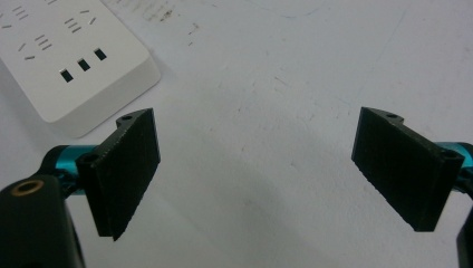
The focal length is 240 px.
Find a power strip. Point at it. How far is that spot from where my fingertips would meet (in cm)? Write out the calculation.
Where the fingertips would meet: pixel (255, 147), depth ≈ 11.2 cm
Power strip: pixel (73, 60), depth ≈ 17.9 cm
Forward = object depth − fingertip depth = 17.9 − 11.2 = 6.7 cm
Right of the fingertips ≈ -13.0 cm
Down from the fingertips ≈ -6.1 cm
Total distance = √(forward² + right² + down²) = √(6.7² + (-13.0)² + (-6.1)²) = 15.8 cm
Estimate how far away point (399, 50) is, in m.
0.21
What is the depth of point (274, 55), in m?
0.21
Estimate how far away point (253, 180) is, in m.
0.17
